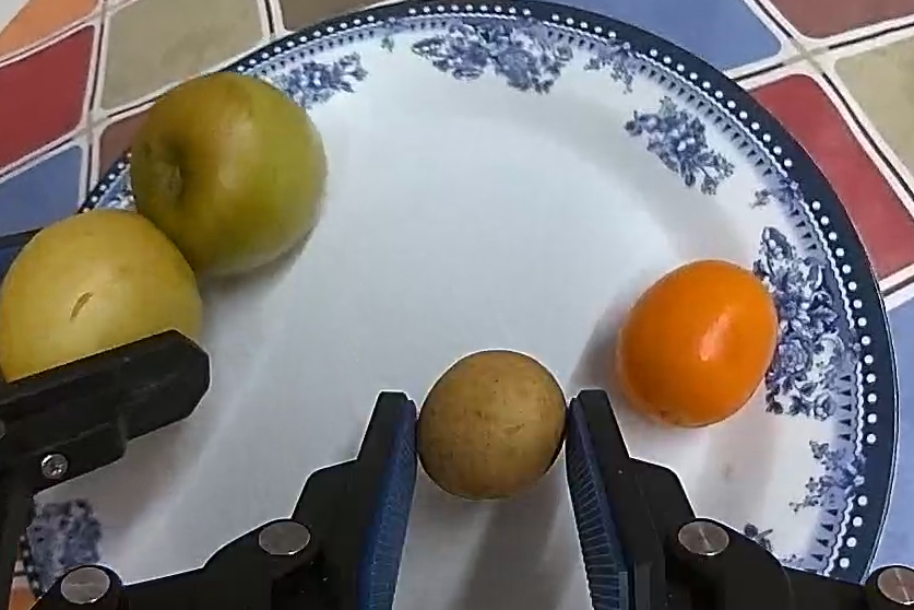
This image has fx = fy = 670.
1. Which is nearer to bumping into the top border of the picture: the small round brown fruit at x=493, y=424 or the yellow apple at x=88, y=298?
The yellow apple
2. When swapping the small round brown fruit at x=493, y=424 and the yellow apple at x=88, y=298, which object travels toward the right of the frame: the yellow apple at x=88, y=298 or the small round brown fruit at x=493, y=424?
The yellow apple
3. Which is horizontally closer to the right edge of the image, the small round brown fruit at x=493, y=424 or the yellow apple at x=88, y=298?
The small round brown fruit
4. To stop the small orange at x=700, y=342 from being pushed sideways into the greener apple at x=230, y=173, which side of the small orange at x=700, y=342 should a stopper go on, left or right, as the camera sees it?
Left
5. Turning the camera which way, right or left, would succeed in moving the small orange at x=700, y=342 toward the centre of the frame?
Right
